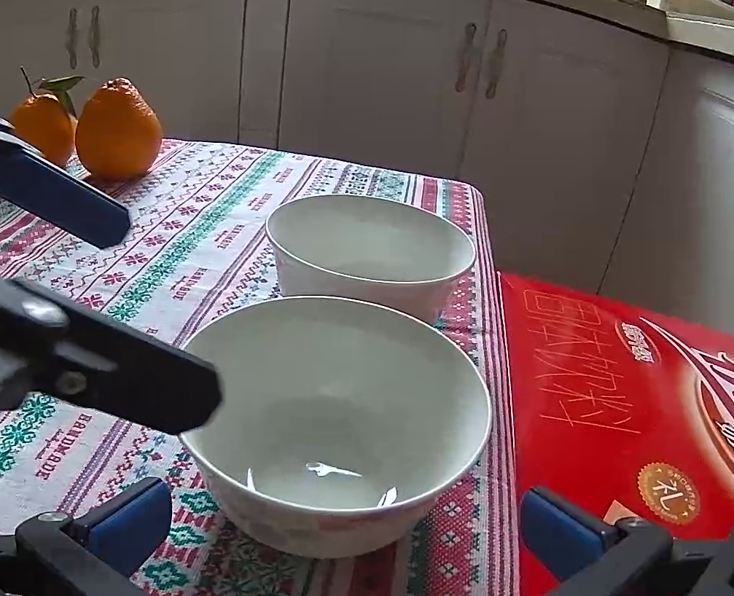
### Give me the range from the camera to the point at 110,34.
Roughly 97.3 centimeters.

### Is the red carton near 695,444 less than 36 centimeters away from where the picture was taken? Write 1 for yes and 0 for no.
1

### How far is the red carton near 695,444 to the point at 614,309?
14.2 centimeters

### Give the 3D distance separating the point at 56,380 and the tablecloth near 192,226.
approx 32.1 centimeters

